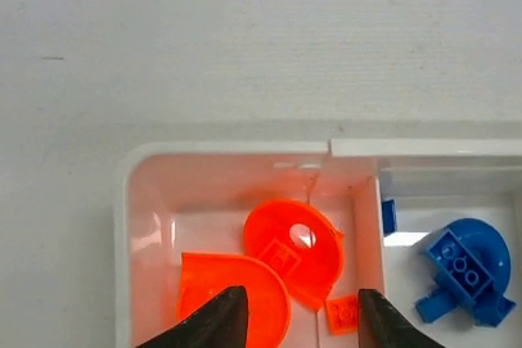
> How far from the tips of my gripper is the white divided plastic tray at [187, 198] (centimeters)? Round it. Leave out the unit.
10
